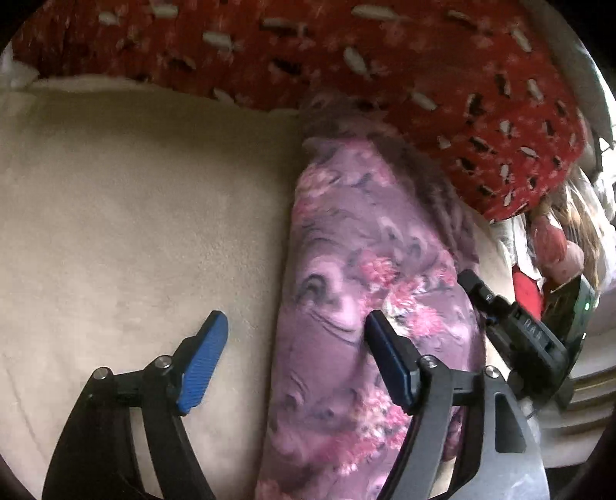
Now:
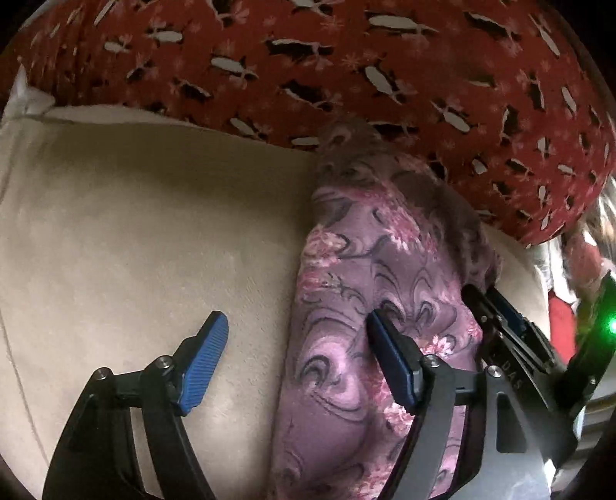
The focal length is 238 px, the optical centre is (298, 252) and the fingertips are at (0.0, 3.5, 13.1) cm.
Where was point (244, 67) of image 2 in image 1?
[233, 43]
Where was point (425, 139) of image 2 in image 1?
[394, 114]
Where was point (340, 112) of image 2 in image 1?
[317, 87]
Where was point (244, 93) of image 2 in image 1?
[229, 66]
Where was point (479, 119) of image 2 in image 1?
[445, 99]
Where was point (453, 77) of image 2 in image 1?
[424, 63]
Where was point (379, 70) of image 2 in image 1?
[357, 52]
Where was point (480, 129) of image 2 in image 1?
[445, 109]
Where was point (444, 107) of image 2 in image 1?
[412, 88]
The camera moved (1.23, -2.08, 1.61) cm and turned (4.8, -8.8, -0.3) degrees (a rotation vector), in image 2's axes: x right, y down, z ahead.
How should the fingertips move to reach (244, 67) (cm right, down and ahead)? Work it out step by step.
In image 1: (233, 43)
Lens distortion: too large to triangulate
Depth by eye ≈ 15.1 cm
Right of the camera ≈ -4.5 cm
Down from the camera ≈ -15.6 cm
From the fingertips = (right, down, depth) - fingertips = (-4.5, -15.6, 15.1) - (0.0, 3.5, 13.1) = (-4.5, -19.1, 2.0) cm
Between the fingers? no
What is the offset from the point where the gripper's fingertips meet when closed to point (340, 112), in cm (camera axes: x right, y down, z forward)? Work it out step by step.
In image 1: (317, 87)
Lens distortion: too large to triangulate
Depth by eye ≈ 18.4 cm
Right of the camera ≈ 3.7 cm
Down from the camera ≈ -12.6 cm
From the fingertips = (right, down, depth) - fingertips = (3.7, -12.6, 18.4) - (0.0, 3.5, 13.1) = (3.7, -16.1, 5.3) cm
Between the fingers? no
